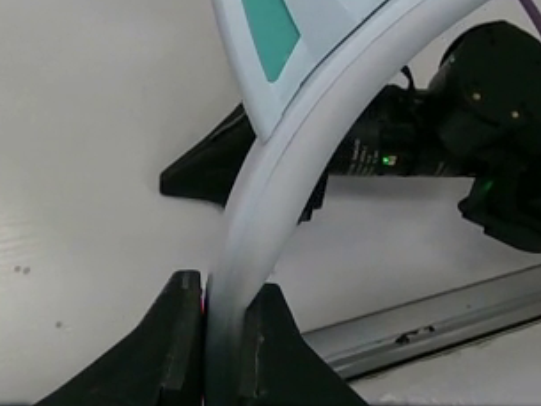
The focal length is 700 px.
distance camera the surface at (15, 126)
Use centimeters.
43.6 centimeters.
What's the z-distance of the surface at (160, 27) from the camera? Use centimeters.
48.1 centimeters.
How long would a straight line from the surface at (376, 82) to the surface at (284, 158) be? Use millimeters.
21 millimeters.
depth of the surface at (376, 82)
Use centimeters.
12.4 centimeters.
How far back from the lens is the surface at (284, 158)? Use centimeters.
12.1 centimeters.
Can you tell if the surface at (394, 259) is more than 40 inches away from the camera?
No.
